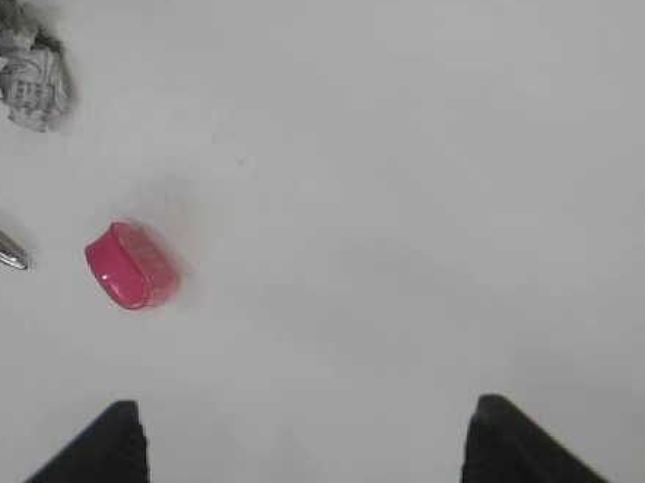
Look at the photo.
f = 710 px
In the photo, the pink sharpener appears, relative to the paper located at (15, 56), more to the right.
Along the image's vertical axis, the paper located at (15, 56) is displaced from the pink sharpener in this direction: up.
